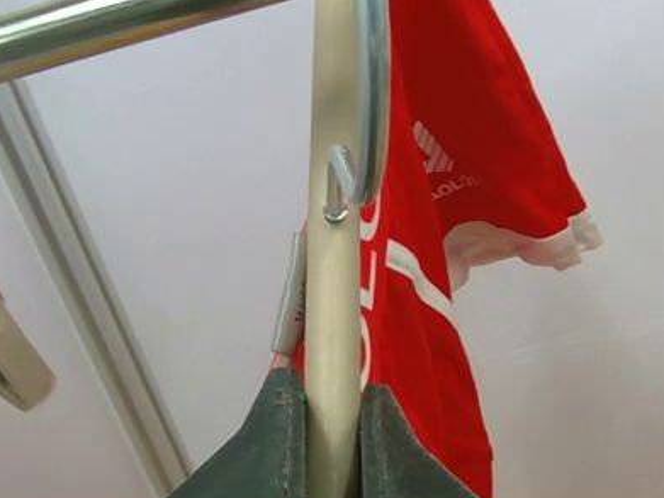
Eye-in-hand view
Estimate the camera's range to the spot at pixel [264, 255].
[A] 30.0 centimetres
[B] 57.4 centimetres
B
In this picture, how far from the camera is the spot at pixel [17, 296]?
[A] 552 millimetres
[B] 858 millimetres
A
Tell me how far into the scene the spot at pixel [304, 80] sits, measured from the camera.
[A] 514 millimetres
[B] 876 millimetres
A
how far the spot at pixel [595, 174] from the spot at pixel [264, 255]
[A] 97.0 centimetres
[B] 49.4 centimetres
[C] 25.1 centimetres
C
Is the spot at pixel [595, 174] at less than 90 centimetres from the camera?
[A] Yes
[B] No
A
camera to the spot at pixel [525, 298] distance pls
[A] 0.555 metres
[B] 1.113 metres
A
